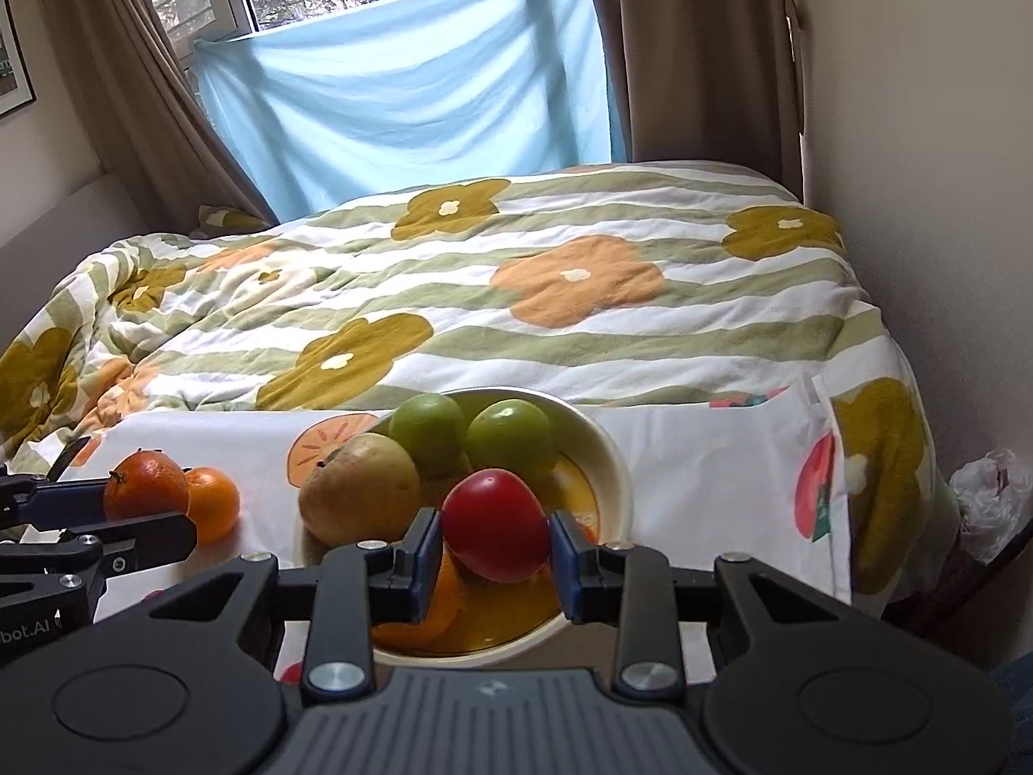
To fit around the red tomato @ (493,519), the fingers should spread 3.2 cm.
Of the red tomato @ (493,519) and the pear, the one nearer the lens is the red tomato.
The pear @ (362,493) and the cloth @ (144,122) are 186.0 cm apart.
